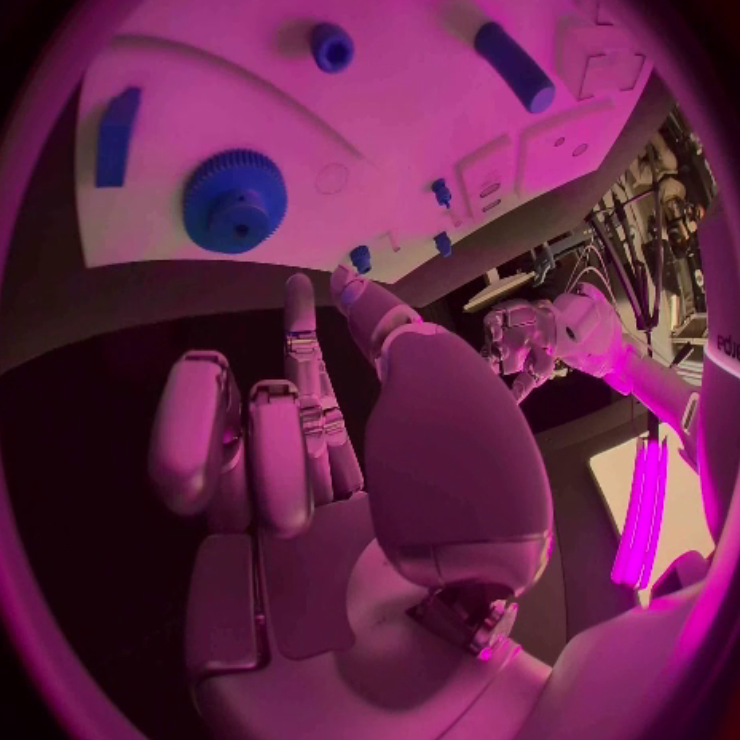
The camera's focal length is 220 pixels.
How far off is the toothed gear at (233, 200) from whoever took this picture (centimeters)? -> About 8 cm.
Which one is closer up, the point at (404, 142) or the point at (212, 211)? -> The point at (212, 211).
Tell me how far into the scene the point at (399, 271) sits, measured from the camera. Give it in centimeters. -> About 34 cm.
